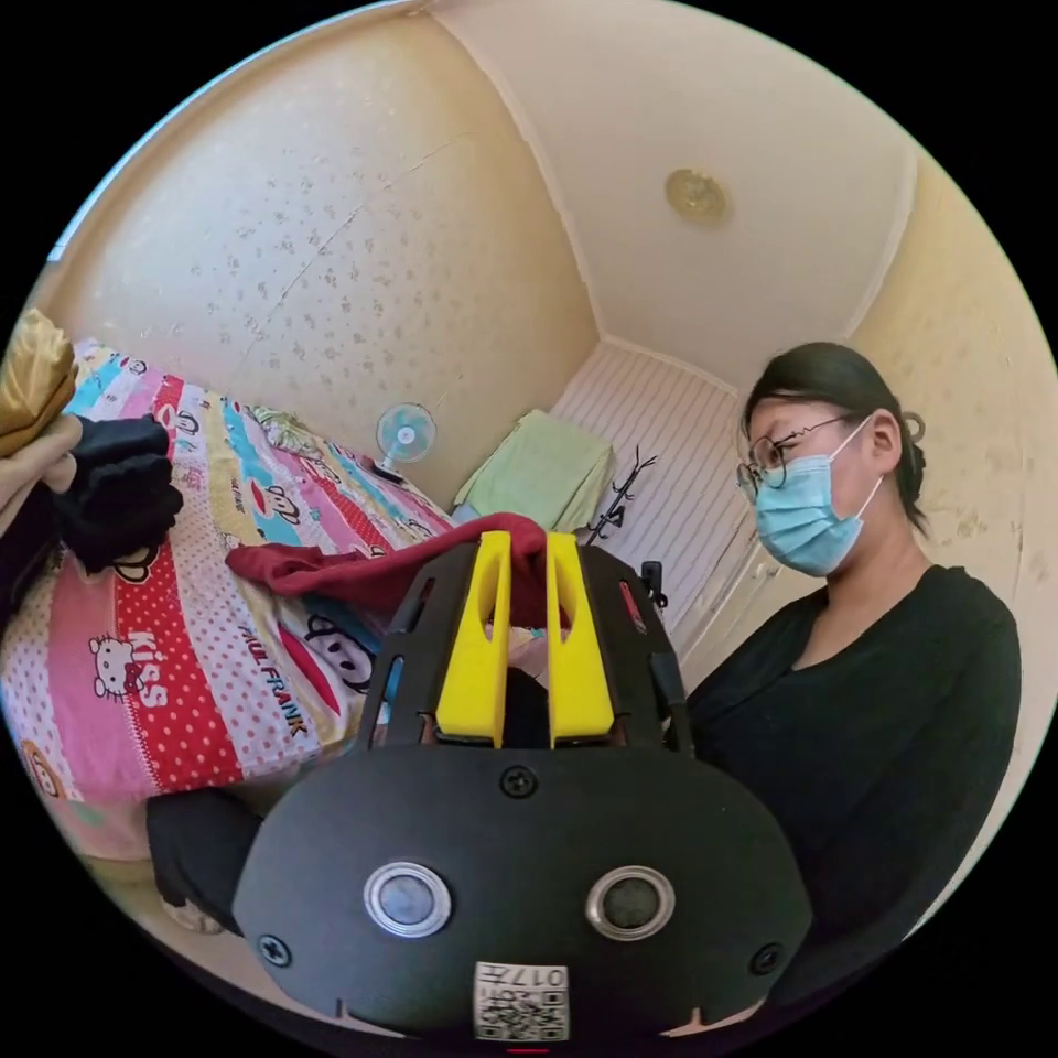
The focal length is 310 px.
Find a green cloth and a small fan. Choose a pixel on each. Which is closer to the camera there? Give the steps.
Green cloth: at (549, 472), depth ≈ 264.8 cm
Small fan: at (406, 431), depth ≈ 169.2 cm
Comparison: 169.2 < 264.8
Answer: small fan
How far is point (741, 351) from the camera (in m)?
2.051
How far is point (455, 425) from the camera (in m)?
2.329
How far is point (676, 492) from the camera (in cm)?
263.7
